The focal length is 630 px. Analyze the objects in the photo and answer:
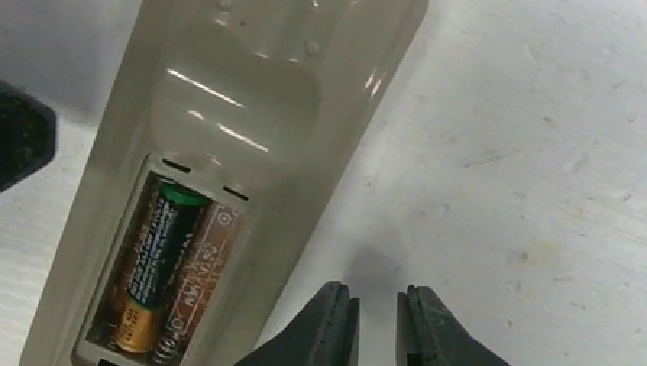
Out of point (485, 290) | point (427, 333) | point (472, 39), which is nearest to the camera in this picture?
point (427, 333)

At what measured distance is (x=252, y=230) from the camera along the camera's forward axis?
12.9cm

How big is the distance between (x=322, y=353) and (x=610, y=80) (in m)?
0.087

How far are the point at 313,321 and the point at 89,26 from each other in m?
0.081

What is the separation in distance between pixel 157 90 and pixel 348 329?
0.199 feet

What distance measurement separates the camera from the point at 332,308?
12.3cm

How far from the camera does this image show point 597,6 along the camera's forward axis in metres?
0.128

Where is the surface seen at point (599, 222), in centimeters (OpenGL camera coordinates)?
(6.6, -0.9, -14.4)

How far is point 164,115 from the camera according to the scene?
0.125 meters

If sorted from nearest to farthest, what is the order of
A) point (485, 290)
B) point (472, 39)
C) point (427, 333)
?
point (427, 333), point (472, 39), point (485, 290)

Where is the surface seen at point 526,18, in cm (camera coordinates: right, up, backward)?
(4.3, 3.5, -13.1)

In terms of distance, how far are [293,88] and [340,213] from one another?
0.041 meters

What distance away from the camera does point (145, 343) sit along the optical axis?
0.144 meters

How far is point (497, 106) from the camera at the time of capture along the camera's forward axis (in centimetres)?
13.8

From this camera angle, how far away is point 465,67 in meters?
0.136

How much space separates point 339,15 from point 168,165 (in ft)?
0.146

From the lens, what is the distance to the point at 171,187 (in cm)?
13.0

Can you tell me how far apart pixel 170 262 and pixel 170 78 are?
0.039 metres

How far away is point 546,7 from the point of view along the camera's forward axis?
13.0cm

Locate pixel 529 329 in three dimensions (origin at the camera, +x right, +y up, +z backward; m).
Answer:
(0.053, -0.038, -0.156)

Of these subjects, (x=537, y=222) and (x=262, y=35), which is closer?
(x=262, y=35)

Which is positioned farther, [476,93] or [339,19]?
[476,93]

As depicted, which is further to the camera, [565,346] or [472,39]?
[565,346]
